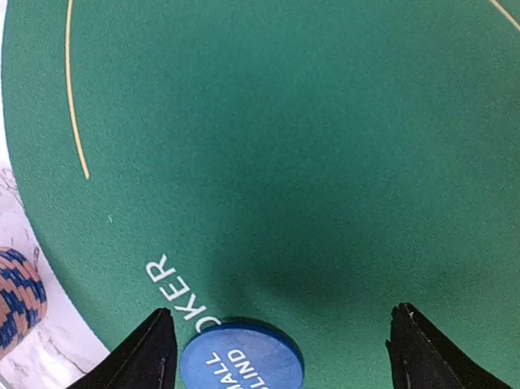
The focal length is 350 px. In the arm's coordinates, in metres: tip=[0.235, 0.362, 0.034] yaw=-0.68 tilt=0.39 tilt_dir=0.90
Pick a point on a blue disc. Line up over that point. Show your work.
Blue disc: pixel (239, 368)
Spot straight below the gripper: (283, 296)
Offset right in the picture ~ -0.017 m
Offset up in the picture ~ -0.032 m
Picture right, in the arm's axes = (cos(yaw), sin(yaw)) = (cos(-0.68), sin(-0.68)) = (0.778, -0.629)
Picture up, in the arm's axes = (-sin(yaw), cos(yaw)) = (0.629, 0.778)
Move = offset right * picture right + offset up * picture up = -0.017 * (0.778, -0.629) + (-0.032) * (0.629, 0.778) = (-0.033, -0.014) m
Target = tip + move = (0.235, 0.362) + (-0.033, -0.014) = (0.202, 0.348) m
Distance to move = sqrt((-0.033)**2 + (-0.014)**2) = 0.036 m
Already lined up (within 0.02 m)? 0.036 >= 0.02, so no
